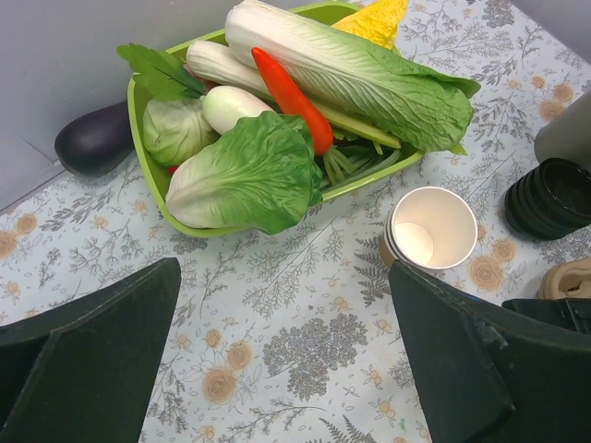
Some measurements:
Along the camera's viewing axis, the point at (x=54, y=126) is 481 mm out.
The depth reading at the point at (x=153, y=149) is 439 mm.
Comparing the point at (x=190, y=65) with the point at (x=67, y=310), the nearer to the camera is the point at (x=67, y=310).
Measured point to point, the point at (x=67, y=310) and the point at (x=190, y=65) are 434 mm apart.
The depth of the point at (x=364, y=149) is 474 mm.
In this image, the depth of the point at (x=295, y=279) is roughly 471 mm.
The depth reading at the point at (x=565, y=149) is 473 mm.
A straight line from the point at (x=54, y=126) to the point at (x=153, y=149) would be 161 mm long.
